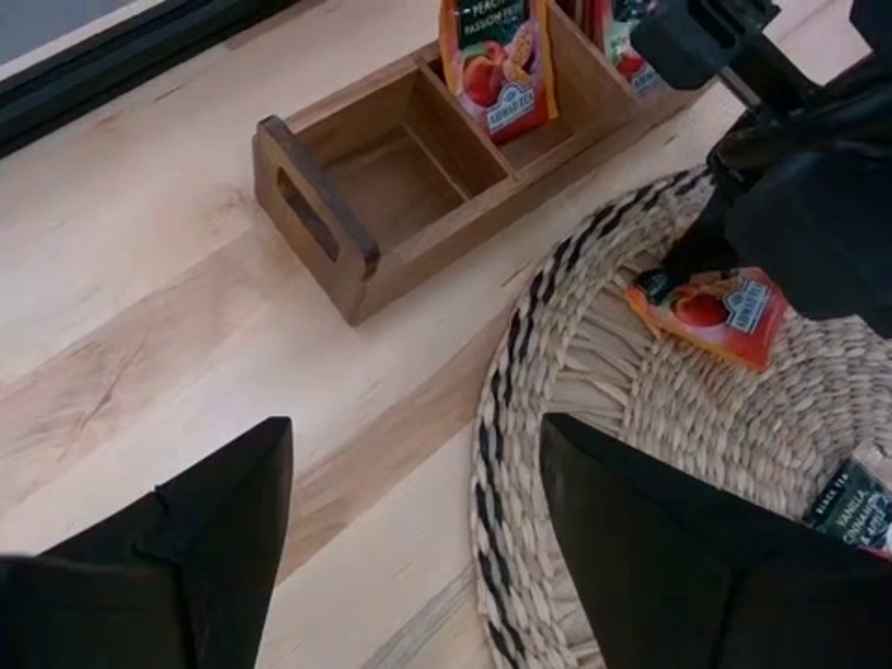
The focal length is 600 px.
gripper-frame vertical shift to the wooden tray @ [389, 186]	2.6 centimeters up
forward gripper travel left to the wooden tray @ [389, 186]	19.6 centimeters
